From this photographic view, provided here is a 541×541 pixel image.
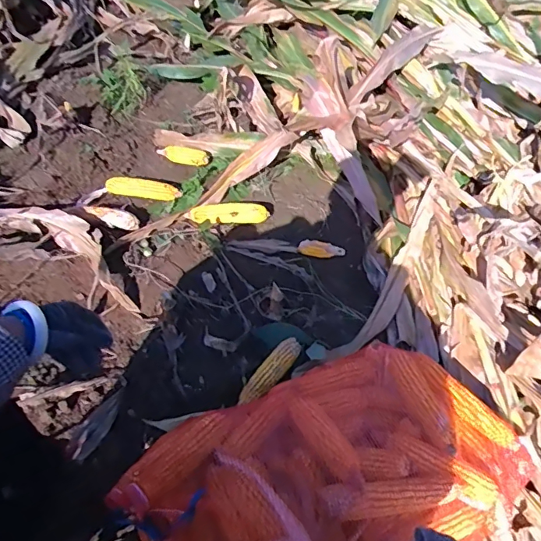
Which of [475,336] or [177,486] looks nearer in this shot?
[177,486]

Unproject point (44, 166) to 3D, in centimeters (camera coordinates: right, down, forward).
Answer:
(-66.7, -30.7, 140.5)

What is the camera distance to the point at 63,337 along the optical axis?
1.811 ft

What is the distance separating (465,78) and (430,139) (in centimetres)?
26.3

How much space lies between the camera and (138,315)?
110.7cm

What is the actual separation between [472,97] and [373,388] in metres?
1.162

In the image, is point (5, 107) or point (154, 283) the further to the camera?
point (5, 107)

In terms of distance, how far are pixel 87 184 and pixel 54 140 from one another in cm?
19.9

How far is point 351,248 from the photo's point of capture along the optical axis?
4.220ft

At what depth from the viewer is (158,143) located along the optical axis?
1.470 metres

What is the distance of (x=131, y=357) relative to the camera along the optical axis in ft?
3.414

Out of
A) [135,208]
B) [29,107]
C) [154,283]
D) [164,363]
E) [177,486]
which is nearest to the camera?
[177,486]

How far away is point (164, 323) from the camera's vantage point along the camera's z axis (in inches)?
43.01

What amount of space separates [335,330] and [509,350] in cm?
37.5

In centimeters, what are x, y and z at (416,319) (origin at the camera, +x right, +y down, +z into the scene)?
(34.7, 11.6, 113.2)

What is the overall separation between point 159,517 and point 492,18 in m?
2.077

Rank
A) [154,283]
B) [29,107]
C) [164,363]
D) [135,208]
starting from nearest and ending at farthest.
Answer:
[164,363]
[154,283]
[135,208]
[29,107]

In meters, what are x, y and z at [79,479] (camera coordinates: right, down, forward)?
(-0.349, 0.381, 0.871)

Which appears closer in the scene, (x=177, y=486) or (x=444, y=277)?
(x=177, y=486)

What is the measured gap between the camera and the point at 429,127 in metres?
1.488

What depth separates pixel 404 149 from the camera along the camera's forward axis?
1.265 m

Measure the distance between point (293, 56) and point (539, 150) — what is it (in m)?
1.019

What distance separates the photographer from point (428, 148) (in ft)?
4.747
